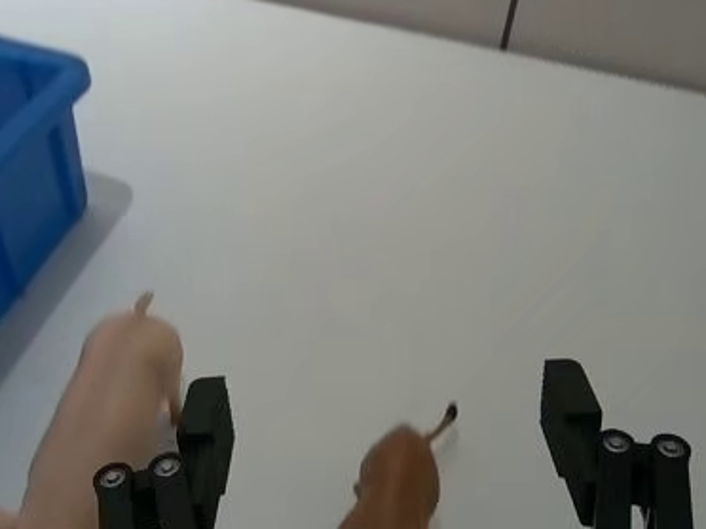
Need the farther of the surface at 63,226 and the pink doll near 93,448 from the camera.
the surface at 63,226
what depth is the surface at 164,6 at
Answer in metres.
0.483 m
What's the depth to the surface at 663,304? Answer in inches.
13.0 in
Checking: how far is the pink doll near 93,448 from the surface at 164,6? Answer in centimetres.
35.6 cm
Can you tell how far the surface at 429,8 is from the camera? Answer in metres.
0.480 m
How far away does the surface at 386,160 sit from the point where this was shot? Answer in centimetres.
39.0 cm
